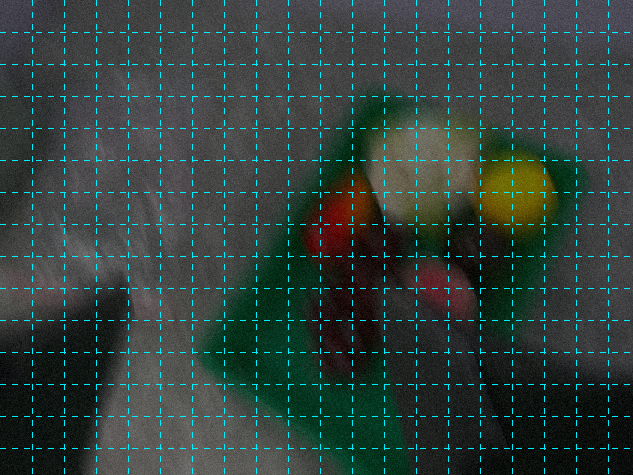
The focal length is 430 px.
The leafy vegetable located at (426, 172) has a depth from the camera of 42.9 centimetres.
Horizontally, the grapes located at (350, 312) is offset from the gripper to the right.
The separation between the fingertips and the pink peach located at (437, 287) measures 29.2 centimetres.
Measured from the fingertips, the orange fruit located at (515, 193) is 37.3 centimetres away.
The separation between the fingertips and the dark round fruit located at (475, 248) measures 33.6 centimetres.
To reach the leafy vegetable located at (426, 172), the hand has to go right.
